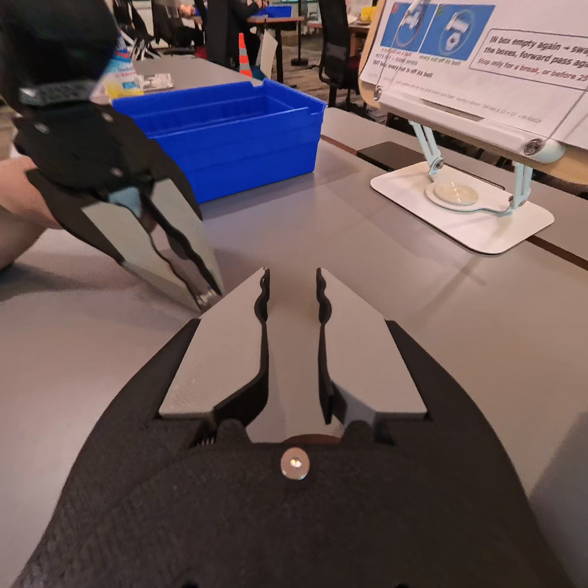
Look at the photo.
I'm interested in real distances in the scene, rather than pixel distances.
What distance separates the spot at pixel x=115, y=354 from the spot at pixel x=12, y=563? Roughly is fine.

approx. 5 inches

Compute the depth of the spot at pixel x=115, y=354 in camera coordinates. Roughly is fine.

approx. 9 inches

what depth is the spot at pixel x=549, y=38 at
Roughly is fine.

approx. 8 inches

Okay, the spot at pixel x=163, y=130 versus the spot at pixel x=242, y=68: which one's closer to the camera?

the spot at pixel x=163, y=130

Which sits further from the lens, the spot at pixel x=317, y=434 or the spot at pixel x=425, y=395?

the spot at pixel x=317, y=434

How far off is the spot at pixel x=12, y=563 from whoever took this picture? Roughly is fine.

approx. 6 inches

